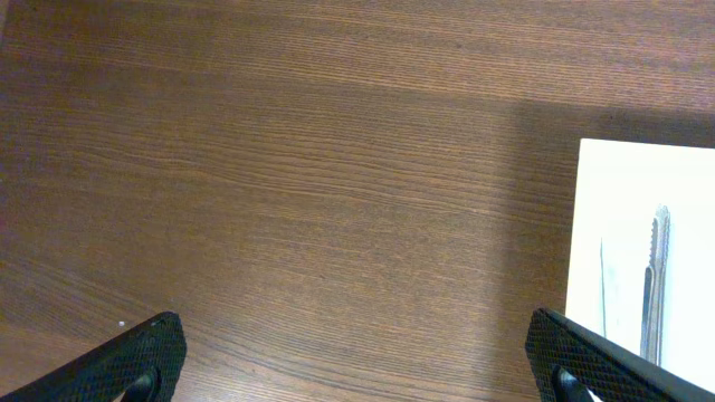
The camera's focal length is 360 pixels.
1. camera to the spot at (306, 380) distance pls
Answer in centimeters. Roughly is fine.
32 cm
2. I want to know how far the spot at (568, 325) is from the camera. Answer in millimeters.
80 mm
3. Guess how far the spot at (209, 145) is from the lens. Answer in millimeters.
350 mm
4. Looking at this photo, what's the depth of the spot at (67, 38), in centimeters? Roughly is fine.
38 cm
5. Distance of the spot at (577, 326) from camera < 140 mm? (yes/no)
Yes
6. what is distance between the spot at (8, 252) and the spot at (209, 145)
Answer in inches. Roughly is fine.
10 in
